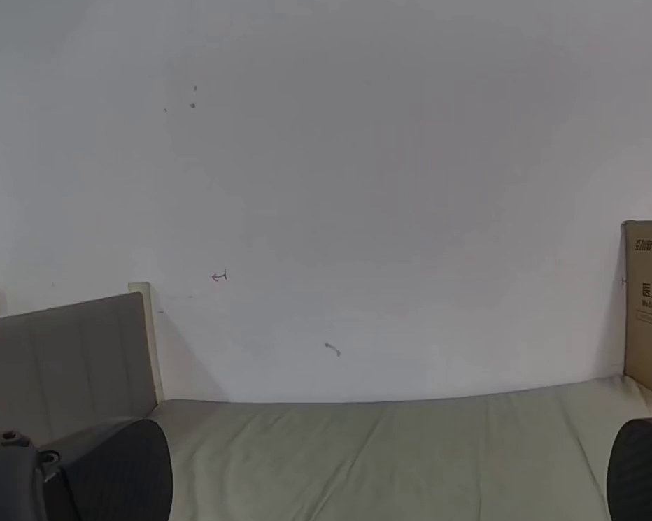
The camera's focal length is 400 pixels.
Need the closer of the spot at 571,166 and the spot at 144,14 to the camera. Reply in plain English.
Looking at the spot at 571,166 and the spot at 144,14, what sits nearer the lens is the spot at 571,166.
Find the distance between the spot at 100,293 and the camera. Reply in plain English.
The distance between the lens and the spot at 100,293 is 1.28 meters.
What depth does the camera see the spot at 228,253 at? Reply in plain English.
From the viewpoint of this photo, the spot at 228,253 is 1.19 meters away.
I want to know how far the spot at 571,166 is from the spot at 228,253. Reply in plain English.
The straight-line distance between the spot at 571,166 and the spot at 228,253 is 1.08 meters.
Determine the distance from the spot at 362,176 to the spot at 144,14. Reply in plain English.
The real-world distance between the spot at 362,176 and the spot at 144,14 is approximately 1.05 meters.
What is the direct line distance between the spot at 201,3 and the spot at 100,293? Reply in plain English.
As the crow flies, the spot at 201,3 to the spot at 100,293 is 1.07 meters.
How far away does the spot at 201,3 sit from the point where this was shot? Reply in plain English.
The spot at 201,3 sits 1.18 meters from the camera.
